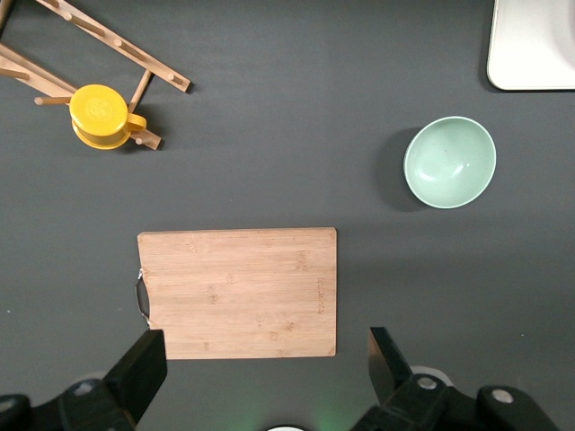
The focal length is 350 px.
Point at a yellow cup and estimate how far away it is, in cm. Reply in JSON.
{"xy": [102, 121], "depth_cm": 44.3}
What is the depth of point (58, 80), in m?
0.52
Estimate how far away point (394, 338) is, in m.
0.63
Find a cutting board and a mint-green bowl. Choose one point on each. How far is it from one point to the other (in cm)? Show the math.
Cutting board: at (244, 292), depth ~ 59.4 cm
Mint-green bowl: at (450, 157), depth ~ 54.3 cm
Gap in the image plane ~ 39.6 cm
Depth gap = 59.4 - 54.3 = 5.1 cm
Total distance = sqrt(gap in the image plane**2 + depth gap**2) = sqrt(39.6**2 + 5.1**2) = 39.9 cm
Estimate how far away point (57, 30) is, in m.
0.51
